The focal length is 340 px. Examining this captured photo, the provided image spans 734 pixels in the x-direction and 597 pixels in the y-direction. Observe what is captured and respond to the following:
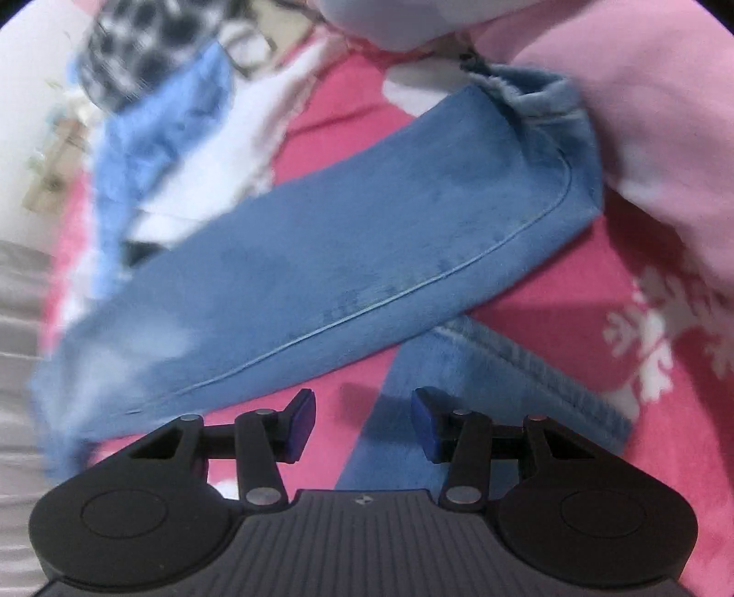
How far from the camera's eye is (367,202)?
197 millimetres

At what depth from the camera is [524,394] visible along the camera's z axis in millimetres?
144

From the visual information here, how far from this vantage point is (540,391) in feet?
0.464

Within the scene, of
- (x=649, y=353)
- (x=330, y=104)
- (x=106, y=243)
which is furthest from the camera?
(x=106, y=243)

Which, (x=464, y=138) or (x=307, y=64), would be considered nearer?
(x=464, y=138)

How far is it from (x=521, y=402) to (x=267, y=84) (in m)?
0.305

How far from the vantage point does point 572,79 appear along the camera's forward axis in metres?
0.093

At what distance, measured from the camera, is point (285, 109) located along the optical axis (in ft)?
0.780

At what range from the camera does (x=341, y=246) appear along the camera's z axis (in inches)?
7.81

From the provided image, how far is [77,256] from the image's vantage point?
0.396 meters

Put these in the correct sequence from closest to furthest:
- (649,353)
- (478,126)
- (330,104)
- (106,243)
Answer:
1. (649,353)
2. (478,126)
3. (330,104)
4. (106,243)

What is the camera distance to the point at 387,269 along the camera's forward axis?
183 millimetres

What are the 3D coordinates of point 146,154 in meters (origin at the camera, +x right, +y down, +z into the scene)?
(-0.211, -0.149, 0.253)

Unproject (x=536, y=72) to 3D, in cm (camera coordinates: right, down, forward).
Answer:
(7.5, -10.3, 10.7)

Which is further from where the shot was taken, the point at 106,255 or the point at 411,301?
the point at 106,255

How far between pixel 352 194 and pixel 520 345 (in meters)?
0.132

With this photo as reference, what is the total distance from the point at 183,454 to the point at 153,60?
0.390 meters

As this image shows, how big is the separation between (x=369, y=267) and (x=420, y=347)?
0.053m

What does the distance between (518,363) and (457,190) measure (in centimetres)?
9.9

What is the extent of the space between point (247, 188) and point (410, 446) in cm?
20.8

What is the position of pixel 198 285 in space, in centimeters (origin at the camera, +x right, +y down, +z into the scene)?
(-12.6, -1.7, 23.6)

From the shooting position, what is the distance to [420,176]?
0.187 meters
